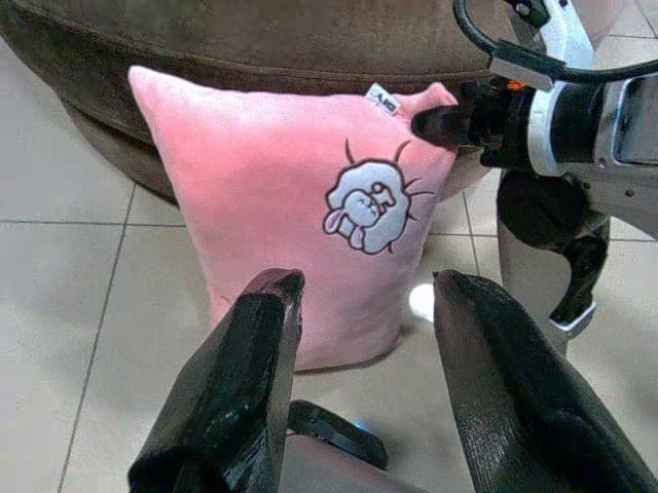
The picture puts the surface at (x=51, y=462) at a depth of forty-nine centimetres.
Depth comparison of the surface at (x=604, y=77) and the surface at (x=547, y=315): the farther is the surface at (x=547, y=315).
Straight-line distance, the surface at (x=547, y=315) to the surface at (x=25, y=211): seventy-five centimetres.
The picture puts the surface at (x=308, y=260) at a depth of thirty-nine centimetres.
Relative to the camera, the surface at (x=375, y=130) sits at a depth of thirty-four centimetres.
